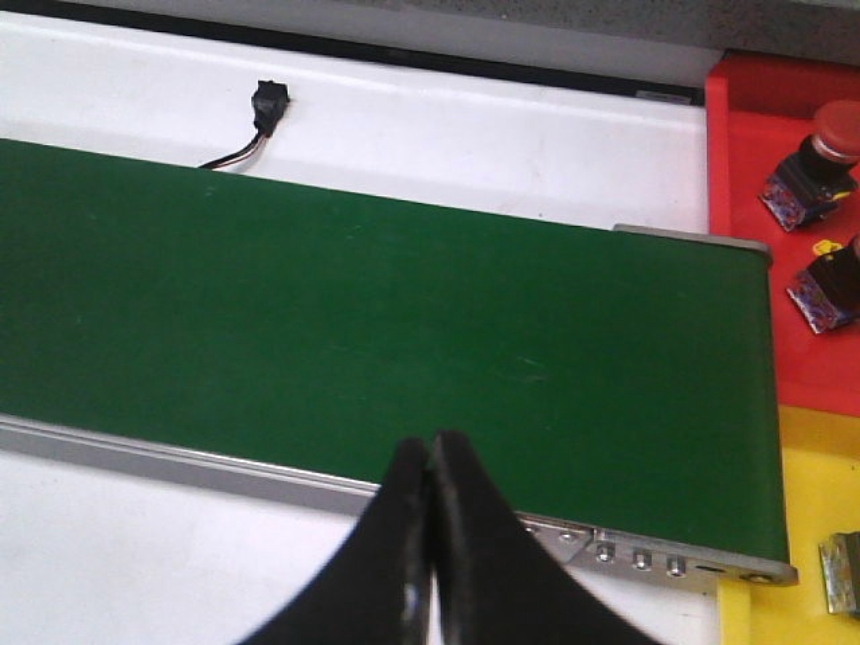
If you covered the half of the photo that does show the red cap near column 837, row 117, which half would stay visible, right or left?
left
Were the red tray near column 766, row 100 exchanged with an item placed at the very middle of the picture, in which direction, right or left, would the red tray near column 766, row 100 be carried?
left
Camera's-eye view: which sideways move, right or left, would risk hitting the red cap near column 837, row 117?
right
